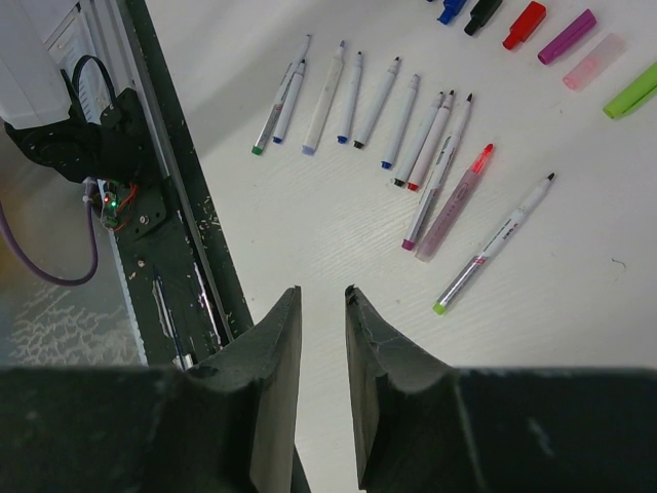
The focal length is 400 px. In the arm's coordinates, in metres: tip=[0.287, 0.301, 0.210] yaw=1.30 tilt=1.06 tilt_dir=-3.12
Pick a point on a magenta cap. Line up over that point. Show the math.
Magenta cap: pixel (585, 23)
Going straight down, the gripper lands at: (436, 290)
Gap right in the image ≈ 0.113 m
Gap up in the image ≈ 0.188 m
Image right, in the arm's axes = (cos(yaw), sin(yaw)) = (cos(1.30), sin(1.30)) = (0.267, 0.964)
Image up, in the arm's axes = (-sin(yaw), cos(yaw)) = (-0.964, 0.267)
Move = gap right × image right + gap up × image up = 0.113 × (0.267, 0.964) + 0.188 × (-0.964, 0.267) = (-0.151, 0.159) m
Target = tip + move = (0.287, 0.301) + (-0.151, 0.159) = (0.136, 0.460) m
Length of the move = √((-0.151)² + 0.159²) = 0.219 m
Lined up already (within 0.02 m)? 0.219 ≥ 0.02, so no
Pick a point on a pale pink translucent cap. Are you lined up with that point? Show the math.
Pale pink translucent cap: pixel (610, 48)
Going straight down, the gripper lands at: (436, 290)
Gap right in the image ≈ 0.127 m
Gap up in the image ≈ 0.169 m
Image right, in the arm's axes = (cos(yaw), sin(yaw)) = (cos(1.30), sin(1.30)) = (0.267, 0.964)
Image up, in the arm's axes = (-sin(yaw), cos(yaw)) = (-0.964, 0.267)
Move = gap right × image right + gap up × image up = 0.127 × (0.267, 0.964) + 0.169 × (-0.964, 0.267) = (-0.129, 0.168) m
Target = tip + move = (0.287, 0.301) + (-0.129, 0.168) = (0.158, 0.469) m
Length of the move = √((-0.129)² + 0.168²) = 0.212 m
Lined up (within 0.02 m)? 0.212 ≥ 0.02, so no
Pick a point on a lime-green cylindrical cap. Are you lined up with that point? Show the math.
Lime-green cylindrical cap: pixel (638, 92)
Going straight down, the gripper lands at: (436, 290)
Gap right in the image ≈ 0.140 m
Gap up in the image ≈ 0.131 m
Image right, in the arm's axes = (cos(yaw), sin(yaw)) = (cos(1.30), sin(1.30)) = (0.267, 0.964)
Image up, in the arm's axes = (-sin(yaw), cos(yaw)) = (-0.964, 0.267)
Move = gap right × image right + gap up × image up = 0.140 × (0.267, 0.964) + 0.131 × (-0.964, 0.267) = (-0.089, 0.170) m
Target = tip + move = (0.287, 0.301) + (-0.089, 0.170) = (0.198, 0.471) m
Length of the move = √((-0.089)² + 0.170²) = 0.192 m
Lined up (within 0.02 m)? 0.192 ≥ 0.02, so no
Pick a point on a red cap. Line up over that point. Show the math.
Red cap: pixel (526, 25)
Going straight down, the gripper lands at: (436, 290)
Gap right in the image ≈ 0.076 m
Gap up in the image ≈ 0.198 m
Image right, in the arm's axes = (cos(yaw), sin(yaw)) = (cos(1.30), sin(1.30)) = (0.267, 0.964)
Image up, in the arm's axes = (-sin(yaw), cos(yaw)) = (-0.964, 0.267)
Move = gap right × image right + gap up × image up = 0.076 × (0.267, 0.964) + 0.198 × (-0.964, 0.267) = (-0.171, 0.126) m
Target = tip + move = (0.287, 0.301) + (-0.171, 0.126) = (0.116, 0.427) m
Length of the move = √((-0.171)² + 0.126²) = 0.212 m
Lined up already (within 0.02 m)? 0.212 ≥ 0.02, so no
